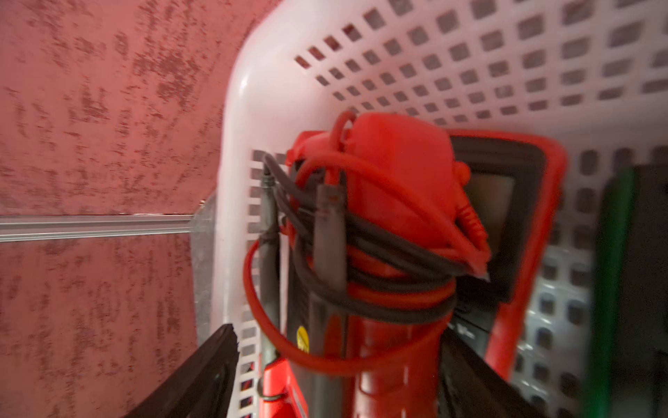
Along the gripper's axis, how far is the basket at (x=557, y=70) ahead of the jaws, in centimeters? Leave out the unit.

3.7

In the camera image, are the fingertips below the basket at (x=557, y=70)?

yes

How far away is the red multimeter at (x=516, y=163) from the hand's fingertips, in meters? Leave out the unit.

0.101

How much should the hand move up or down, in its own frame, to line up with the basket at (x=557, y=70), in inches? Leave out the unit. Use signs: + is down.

-3.6

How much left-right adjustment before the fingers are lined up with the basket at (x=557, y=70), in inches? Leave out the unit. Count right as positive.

3.3

